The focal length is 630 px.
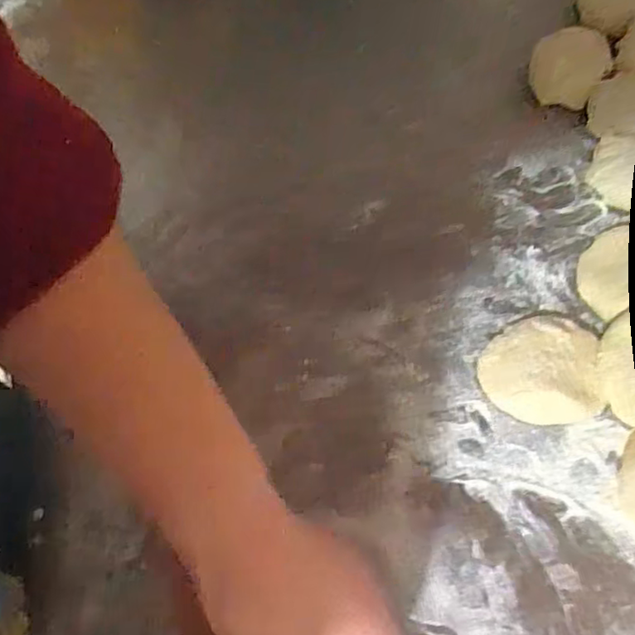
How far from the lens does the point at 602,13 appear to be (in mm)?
448

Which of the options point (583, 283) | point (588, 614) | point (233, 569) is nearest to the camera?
point (233, 569)

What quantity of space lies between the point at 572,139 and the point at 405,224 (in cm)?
13.0

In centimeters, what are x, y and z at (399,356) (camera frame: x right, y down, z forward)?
(5.1, 2.5, 39.4)

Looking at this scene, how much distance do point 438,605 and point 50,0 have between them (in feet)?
1.690

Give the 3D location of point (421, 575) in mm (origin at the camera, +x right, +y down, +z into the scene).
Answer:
(57, 141, 344)

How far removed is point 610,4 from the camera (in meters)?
0.450

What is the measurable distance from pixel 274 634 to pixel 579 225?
314 mm

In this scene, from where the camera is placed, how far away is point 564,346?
37.5 centimetres

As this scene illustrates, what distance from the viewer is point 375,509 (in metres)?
0.359

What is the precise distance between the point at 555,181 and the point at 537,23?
0.125 m

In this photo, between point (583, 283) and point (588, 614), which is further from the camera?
point (583, 283)

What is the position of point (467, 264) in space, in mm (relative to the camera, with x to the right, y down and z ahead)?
(99, -35, 413)

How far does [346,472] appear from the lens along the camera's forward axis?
368mm

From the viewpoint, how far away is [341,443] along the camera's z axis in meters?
0.374

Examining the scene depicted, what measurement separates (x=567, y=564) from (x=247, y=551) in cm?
19.1

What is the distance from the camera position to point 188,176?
17.61 inches

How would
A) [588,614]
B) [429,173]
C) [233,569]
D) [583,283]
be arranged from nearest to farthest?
[233,569] < [588,614] < [583,283] < [429,173]

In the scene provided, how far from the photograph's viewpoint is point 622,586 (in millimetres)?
338

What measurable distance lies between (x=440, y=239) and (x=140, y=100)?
25.4 centimetres

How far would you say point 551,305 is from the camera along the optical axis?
39.8cm

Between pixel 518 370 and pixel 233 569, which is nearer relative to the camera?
pixel 233 569

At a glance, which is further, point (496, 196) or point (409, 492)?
point (496, 196)
